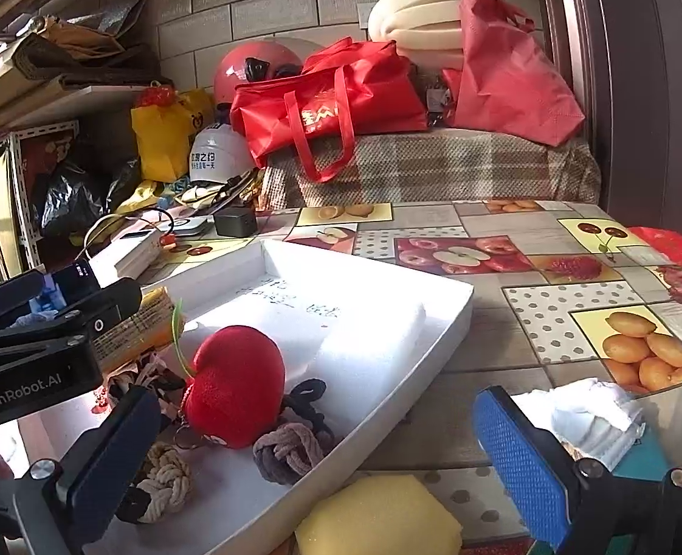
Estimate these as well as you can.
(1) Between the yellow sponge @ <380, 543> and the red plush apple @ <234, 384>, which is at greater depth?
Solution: red plush apple
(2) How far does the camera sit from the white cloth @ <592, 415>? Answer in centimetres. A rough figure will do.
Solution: 13
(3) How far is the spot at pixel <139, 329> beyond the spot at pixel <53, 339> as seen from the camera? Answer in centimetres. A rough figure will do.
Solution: 10
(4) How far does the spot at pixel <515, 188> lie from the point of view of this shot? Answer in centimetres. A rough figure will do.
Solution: 67
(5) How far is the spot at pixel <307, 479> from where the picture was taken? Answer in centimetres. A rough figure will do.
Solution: 14
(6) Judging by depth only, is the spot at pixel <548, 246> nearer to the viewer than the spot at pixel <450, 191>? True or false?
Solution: True.
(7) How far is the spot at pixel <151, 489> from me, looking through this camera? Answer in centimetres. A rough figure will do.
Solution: 14
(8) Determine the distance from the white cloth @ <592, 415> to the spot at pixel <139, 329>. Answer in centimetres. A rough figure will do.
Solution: 25
